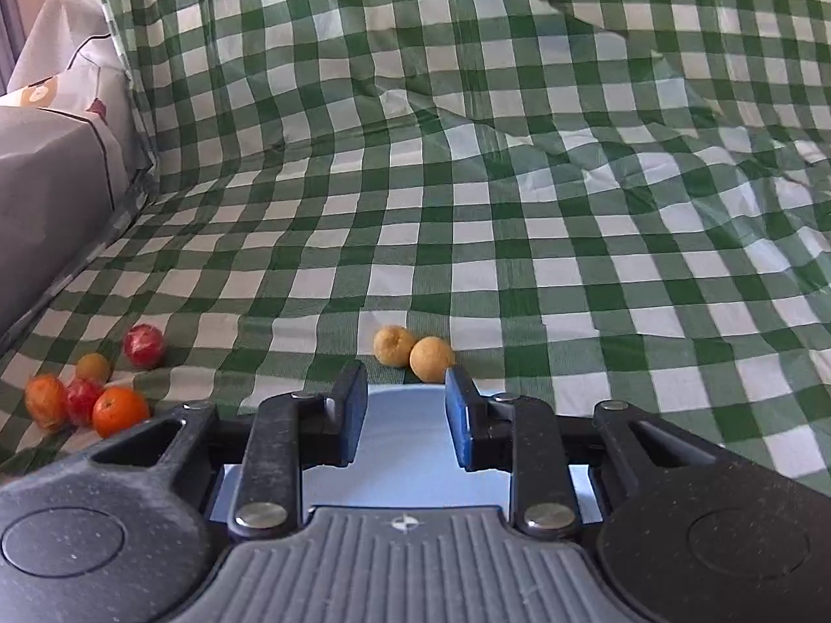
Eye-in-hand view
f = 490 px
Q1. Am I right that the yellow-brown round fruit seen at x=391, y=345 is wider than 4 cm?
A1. No

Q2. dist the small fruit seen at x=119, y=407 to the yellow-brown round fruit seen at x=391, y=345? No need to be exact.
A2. 17 cm

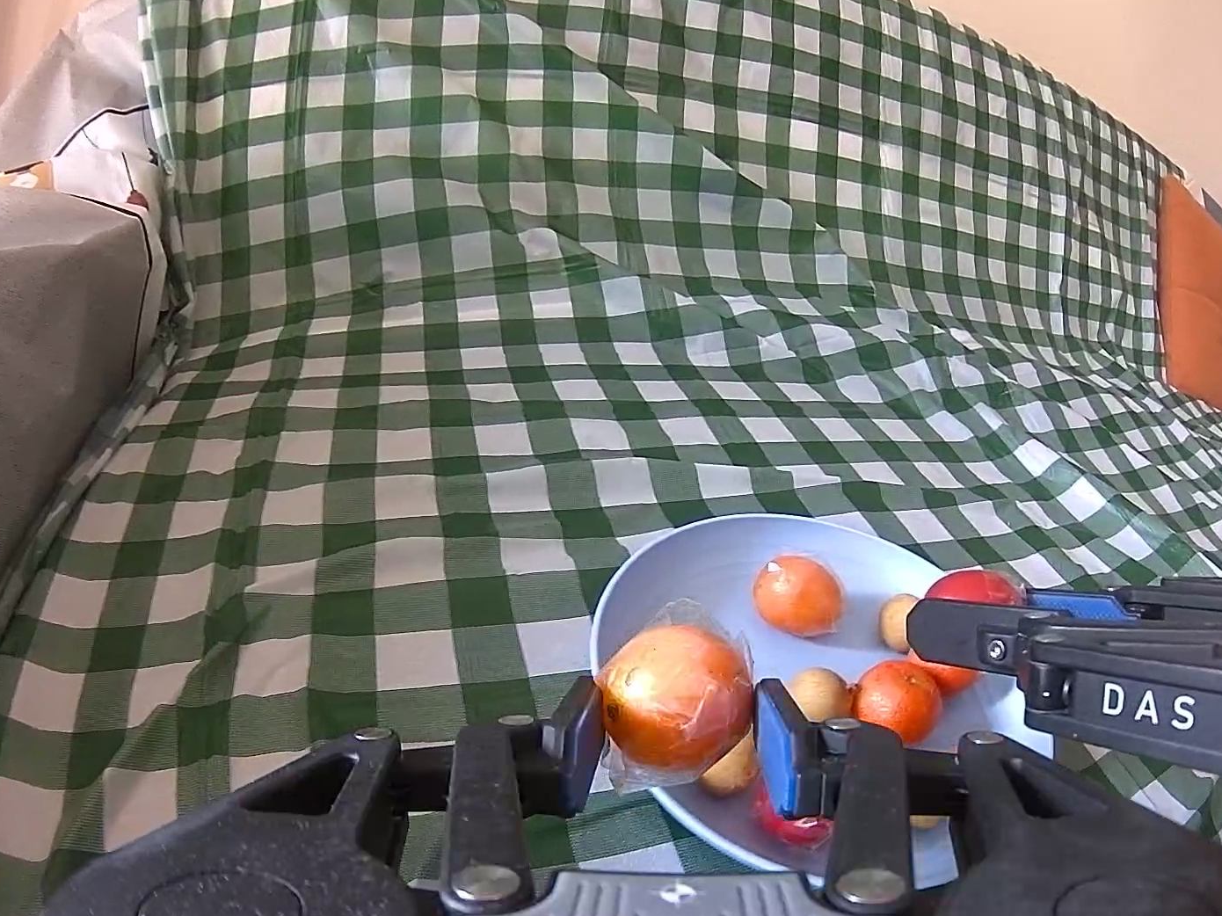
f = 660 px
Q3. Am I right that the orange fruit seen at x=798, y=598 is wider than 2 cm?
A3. Yes

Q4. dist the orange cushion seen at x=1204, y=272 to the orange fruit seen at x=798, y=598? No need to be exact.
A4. 123 cm

